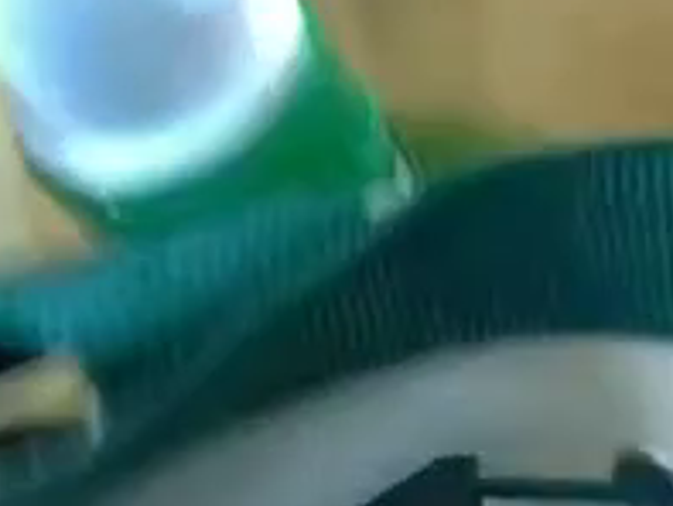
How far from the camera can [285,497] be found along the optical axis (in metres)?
0.11

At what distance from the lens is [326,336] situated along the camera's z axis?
0.10 m

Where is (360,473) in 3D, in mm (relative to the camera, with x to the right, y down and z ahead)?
(3, 21, 108)

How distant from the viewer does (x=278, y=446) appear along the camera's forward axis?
4.26 inches

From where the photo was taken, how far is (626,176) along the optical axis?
8.5cm

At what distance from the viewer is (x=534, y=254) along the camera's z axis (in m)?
0.09

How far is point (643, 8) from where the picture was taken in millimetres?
172

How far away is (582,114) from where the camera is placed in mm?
179

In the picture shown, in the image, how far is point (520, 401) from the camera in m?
0.10

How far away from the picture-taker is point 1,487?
110mm

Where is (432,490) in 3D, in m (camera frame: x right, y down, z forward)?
(0.008, 0.020, 0.096)
